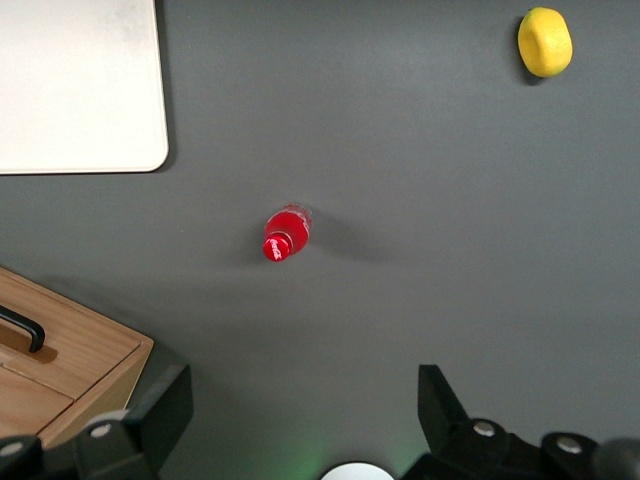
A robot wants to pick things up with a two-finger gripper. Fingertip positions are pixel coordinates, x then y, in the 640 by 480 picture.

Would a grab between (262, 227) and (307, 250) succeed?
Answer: Yes

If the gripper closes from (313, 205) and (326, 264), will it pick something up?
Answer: No

